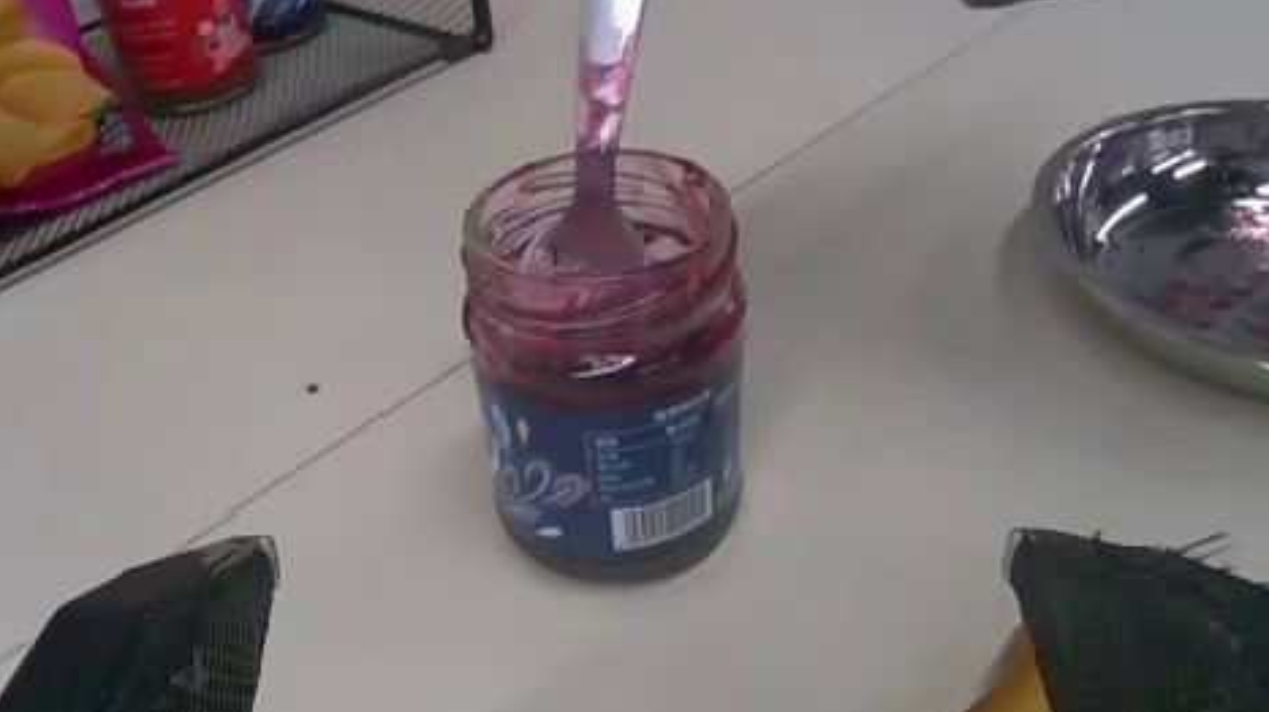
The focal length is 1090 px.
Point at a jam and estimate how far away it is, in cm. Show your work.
Location: (607, 368)
Edges: (475, 371), (741, 361)
Apparent size = sqrt((741 - 475)^2 + (371 - 361)^2) = 266 px
True size ≈ 5.5 cm
Distance = focal length * true size / apparent size = 1090 * 5.5 / 266 = 22.5 cm
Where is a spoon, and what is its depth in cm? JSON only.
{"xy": [591, 237], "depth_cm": 20.7}
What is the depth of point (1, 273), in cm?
36.1
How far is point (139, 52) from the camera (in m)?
0.433
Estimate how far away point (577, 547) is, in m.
0.240
